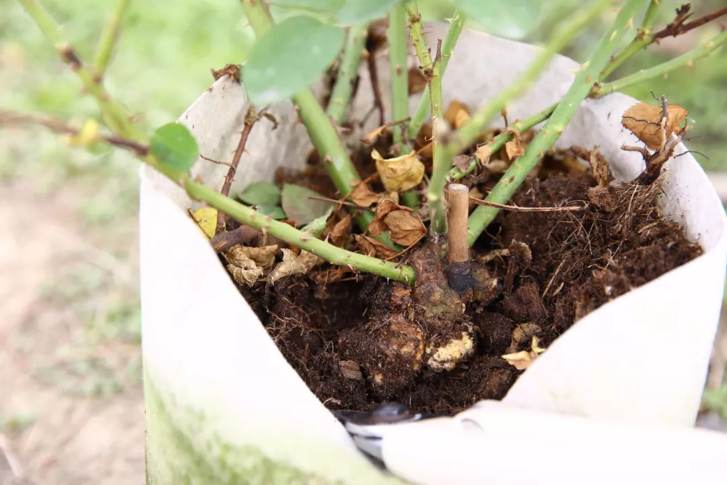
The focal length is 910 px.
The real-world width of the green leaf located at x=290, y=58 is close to 0.031 meters.
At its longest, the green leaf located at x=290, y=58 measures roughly 0.049 meters.
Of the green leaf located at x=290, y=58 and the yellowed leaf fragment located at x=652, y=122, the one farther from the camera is the yellowed leaf fragment.
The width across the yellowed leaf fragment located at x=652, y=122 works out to 0.026 meters.
